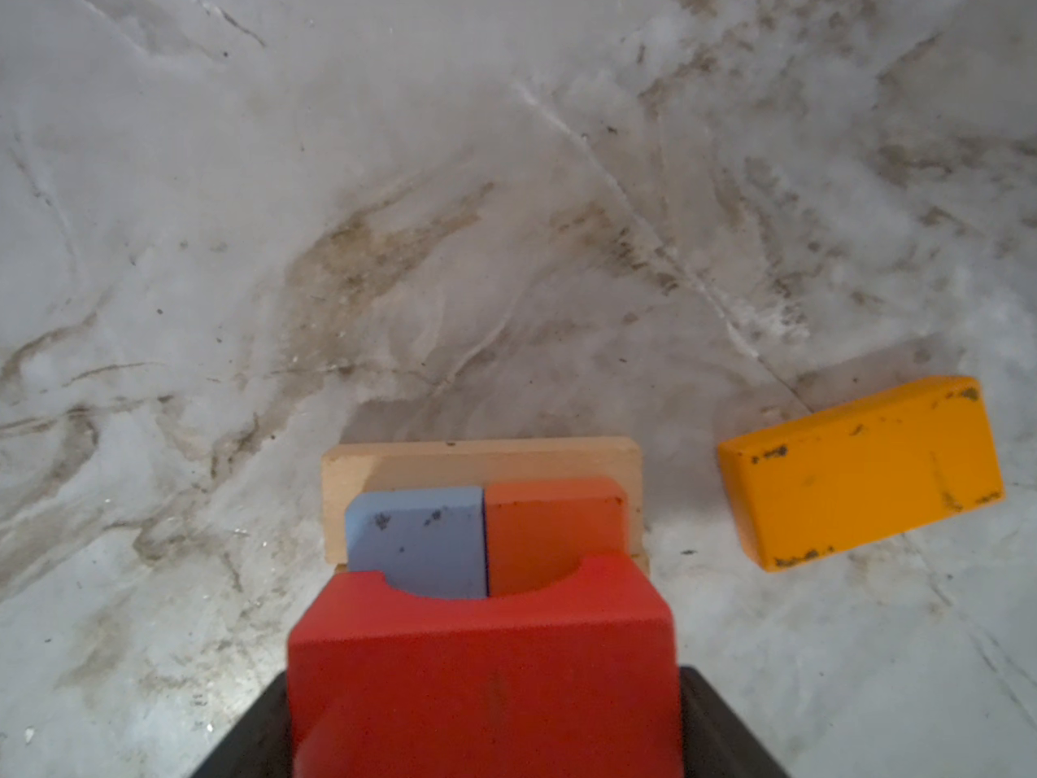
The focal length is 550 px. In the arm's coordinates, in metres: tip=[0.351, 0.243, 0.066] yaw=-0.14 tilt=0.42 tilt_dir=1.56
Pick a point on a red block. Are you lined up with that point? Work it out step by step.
Red block: pixel (470, 710)
Spot straight below the gripper: (482, 699)
Offset right in the picture ≈ -0.001 m
Offset up in the picture ≈ 0.004 m
Picture right, in the arm's axes = (cos(yaw), sin(yaw)) = (cos(-0.14), sin(-0.14)) = (0.990, -0.140)
Picture up, in the arm's axes = (-sin(yaw), cos(yaw)) = (0.140, 0.990)
Move = offset right × picture right + offset up × picture up = -0.001 × (0.990, -0.140) + 0.004 × (0.140, 0.990) = (0.000, 0.004) m
Goal = tip + move = (0.351, 0.243) + (0.000, 0.004) = (0.351, 0.247) m
Distance to move = √(0.000² + 0.004²) = 0.004 m
Lined up (within 0.02 m)? 0.004 < 0.02, so yes
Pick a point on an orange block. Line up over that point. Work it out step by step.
Orange block: pixel (557, 520)
Spot straight below the gripper: (482, 699)
Offset right in the picture ≈ 0.015 m
Offset up in the picture ≈ 0.023 m
Picture right, in the arm's axes = (cos(yaw), sin(yaw)) = (cos(-0.14), sin(-0.14)) = (0.990, -0.140)
Picture up, in the arm's axes = (-sin(yaw), cos(yaw)) = (0.140, 0.990)
Move = offset right × picture right + offset up × picture up = 0.015 × (0.990, -0.140) + 0.023 × (0.140, 0.990) = (0.018, 0.021) m
Goal = tip + move = (0.351, 0.243) + (0.018, 0.021) = (0.369, 0.264) m
Distance to move = √(0.018² + 0.021²) = 0.028 m
Lined up already (within 0.02 m)? 0.028 ≥ 0.02, so no
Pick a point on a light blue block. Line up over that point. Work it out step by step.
Light blue block: pixel (416, 534)
Spot straight below the gripper: (482, 699)
Offset right in the picture ≈ -0.014 m
Offset up in the picture ≈ 0.020 m
Picture right, in the arm's axes = (cos(yaw), sin(yaw)) = (cos(-0.14), sin(-0.14)) = (0.990, -0.140)
Picture up, in the arm's axes = (-sin(yaw), cos(yaw)) = (0.140, 0.990)
Move = offset right × picture right + offset up × picture up = -0.014 × (0.990, -0.140) + 0.020 × (0.140, 0.990) = (-0.011, 0.022) m
Goal = tip + move = (0.351, 0.243) + (-0.011, 0.022) = (0.340, 0.265) m
Distance to move = √((-0.011)² + 0.022²) = 0.025 m
Lined up already (within 0.02 m)? 0.025 ≥ 0.02, so no
